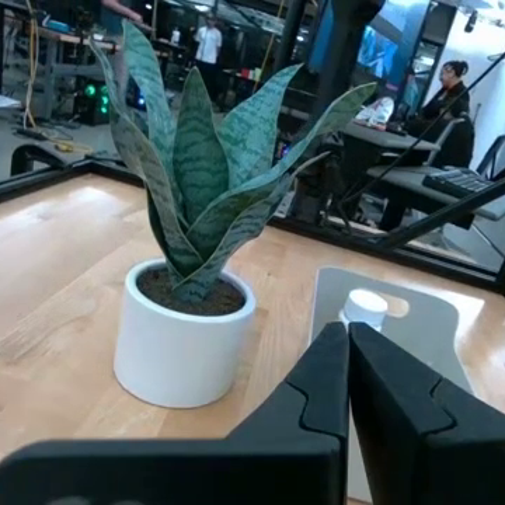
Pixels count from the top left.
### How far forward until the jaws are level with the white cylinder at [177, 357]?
Approx. 6.5 inches.

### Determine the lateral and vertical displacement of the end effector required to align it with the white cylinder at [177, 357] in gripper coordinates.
Move the gripper 3.7 inches to the left and 4.4 inches down.

